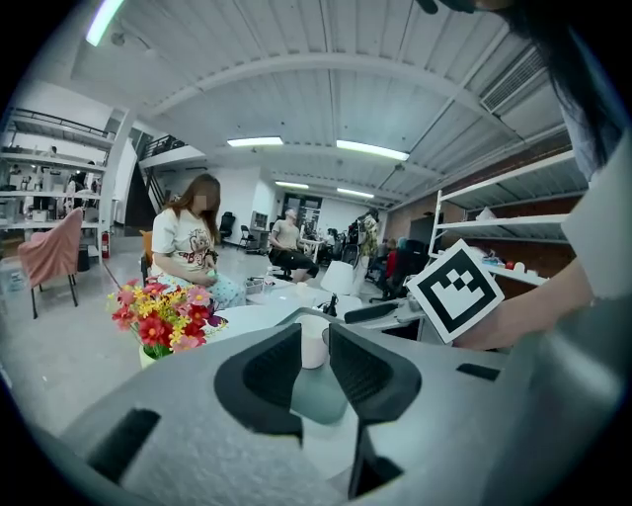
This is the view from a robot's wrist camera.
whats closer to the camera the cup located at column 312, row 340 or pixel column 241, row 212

cup located at column 312, row 340

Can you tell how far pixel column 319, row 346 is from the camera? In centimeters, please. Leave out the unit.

26.3

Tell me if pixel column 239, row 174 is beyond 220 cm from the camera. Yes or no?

Yes

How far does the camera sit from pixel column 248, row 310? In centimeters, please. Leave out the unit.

46.5

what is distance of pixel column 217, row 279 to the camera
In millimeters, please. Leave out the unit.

866

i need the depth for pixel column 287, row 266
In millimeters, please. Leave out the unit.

2145

